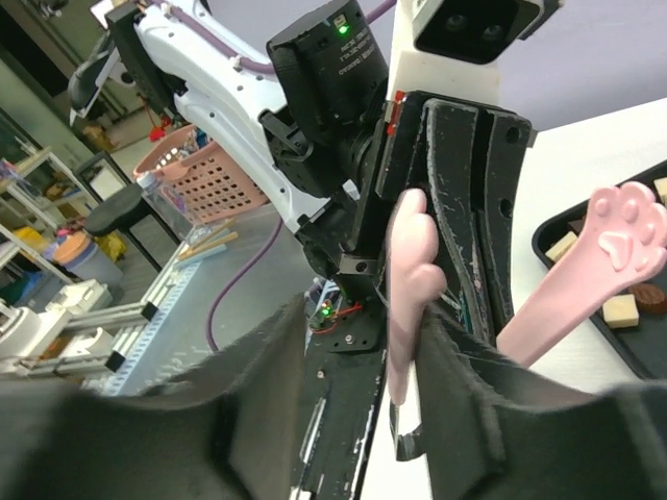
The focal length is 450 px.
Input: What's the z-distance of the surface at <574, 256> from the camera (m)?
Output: 0.134 metres
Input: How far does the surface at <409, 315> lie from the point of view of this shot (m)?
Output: 0.126 metres
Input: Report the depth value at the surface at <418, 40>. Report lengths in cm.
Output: 19.0 centimetres
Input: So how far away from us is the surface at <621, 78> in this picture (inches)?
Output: 24.0 inches
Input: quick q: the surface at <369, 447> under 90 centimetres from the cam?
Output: yes
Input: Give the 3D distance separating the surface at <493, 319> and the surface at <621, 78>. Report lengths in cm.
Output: 61.5 centimetres
